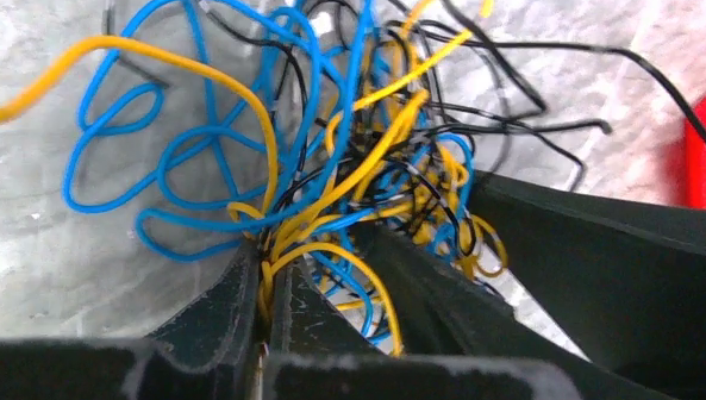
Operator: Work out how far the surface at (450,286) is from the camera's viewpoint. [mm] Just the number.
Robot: 121
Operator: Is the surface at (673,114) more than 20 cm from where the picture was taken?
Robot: Yes
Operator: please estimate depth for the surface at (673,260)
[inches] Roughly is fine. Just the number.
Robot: 5
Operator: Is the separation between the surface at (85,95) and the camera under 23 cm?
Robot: Yes
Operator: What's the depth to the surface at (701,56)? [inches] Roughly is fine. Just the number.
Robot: 10
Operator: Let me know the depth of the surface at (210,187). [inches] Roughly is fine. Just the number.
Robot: 5
